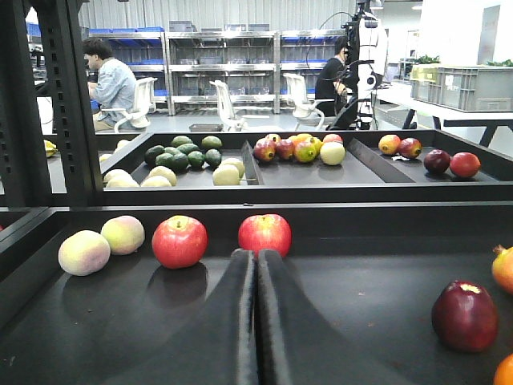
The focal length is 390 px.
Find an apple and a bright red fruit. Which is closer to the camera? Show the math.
Apple: pixel (180, 238), depth ≈ 68.3 cm
Bright red fruit: pixel (466, 164), depth ≈ 113.4 cm
Compare the depths: 68.3 < 113.4
Closer: apple
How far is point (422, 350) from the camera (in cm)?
50.9
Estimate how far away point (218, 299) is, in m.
0.087
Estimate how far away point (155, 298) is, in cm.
62.8
